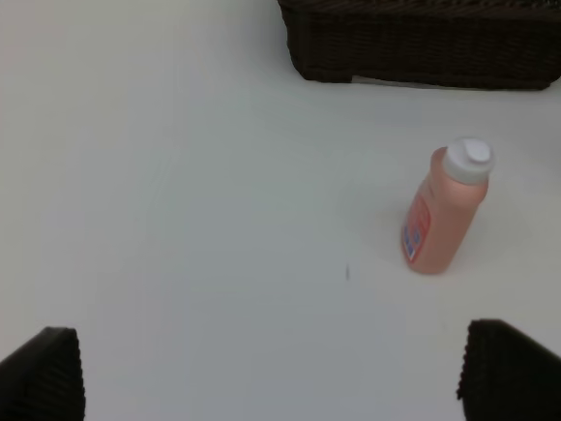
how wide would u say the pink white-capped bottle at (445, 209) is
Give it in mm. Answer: 38mm
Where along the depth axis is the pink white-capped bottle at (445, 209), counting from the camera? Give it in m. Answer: 0.350m
